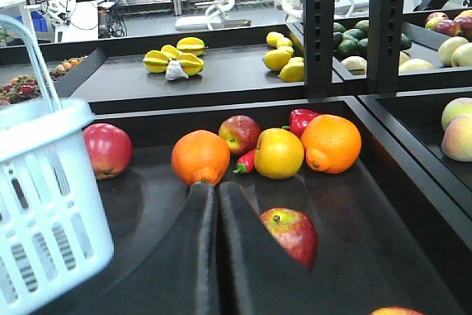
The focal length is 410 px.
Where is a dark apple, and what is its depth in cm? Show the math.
Pixel: (110, 146)
Endpoints: (103, 123), (117, 174)
Apparent span = sqrt((117 - 103)^2 + (174 - 123)^2) = 53 px
True span: about 9.0 cm
Depth = focal length * true span / apparent span = 410 * 9.0 / 53 = 69.6 cm
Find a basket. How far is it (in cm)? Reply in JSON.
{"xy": [32, 235], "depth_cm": 33.8}
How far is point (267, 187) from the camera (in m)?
0.641
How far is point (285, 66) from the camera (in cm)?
107.1
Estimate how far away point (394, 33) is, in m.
0.748
